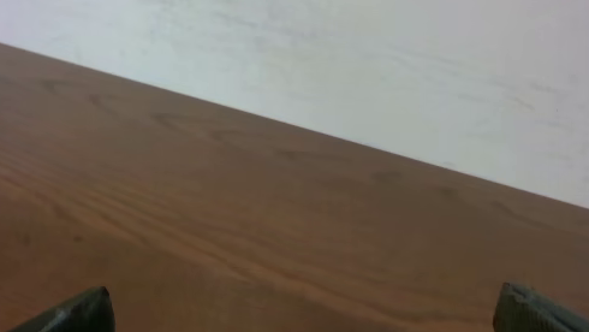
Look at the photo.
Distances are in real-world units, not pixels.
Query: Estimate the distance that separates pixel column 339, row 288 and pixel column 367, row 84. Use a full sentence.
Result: Going straight from pixel column 339, row 288 to pixel column 367, row 84 covers 33.4 cm.
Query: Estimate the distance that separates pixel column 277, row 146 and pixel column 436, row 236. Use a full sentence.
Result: Going straight from pixel column 277, row 146 to pixel column 436, row 236 covers 24.6 cm.
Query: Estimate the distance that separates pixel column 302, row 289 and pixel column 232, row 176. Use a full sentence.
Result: Going straight from pixel column 302, row 289 to pixel column 232, row 176 covers 18.4 cm.
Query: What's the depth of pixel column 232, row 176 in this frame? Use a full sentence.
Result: The range from the camera to pixel column 232, row 176 is 46.6 cm.
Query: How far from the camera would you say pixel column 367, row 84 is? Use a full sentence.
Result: In camera coordinates, pixel column 367, row 84 has a depth of 57.4 cm.
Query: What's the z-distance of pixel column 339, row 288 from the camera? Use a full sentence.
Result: From the lens, pixel column 339, row 288 is about 33.8 cm away.
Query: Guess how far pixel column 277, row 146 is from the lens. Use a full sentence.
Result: The estimated depth of pixel column 277, row 146 from the camera is 55.5 cm.
